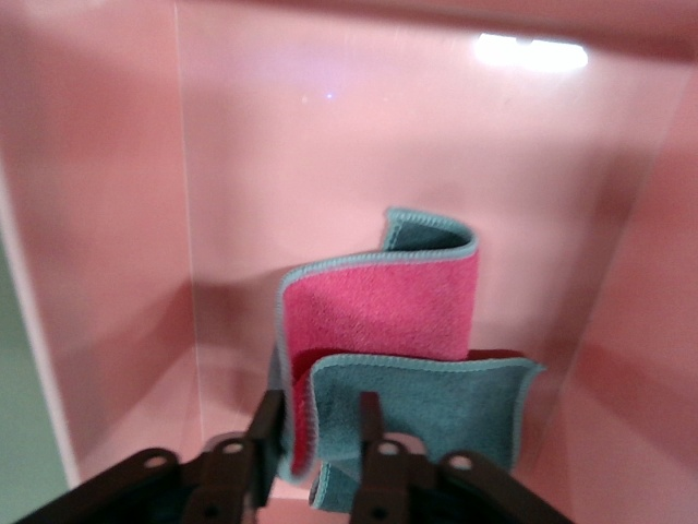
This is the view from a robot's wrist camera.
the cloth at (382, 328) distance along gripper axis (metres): 0.050
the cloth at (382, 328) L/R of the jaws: right
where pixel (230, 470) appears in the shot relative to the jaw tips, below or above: below
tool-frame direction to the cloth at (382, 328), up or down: up
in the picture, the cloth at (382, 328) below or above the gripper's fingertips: above
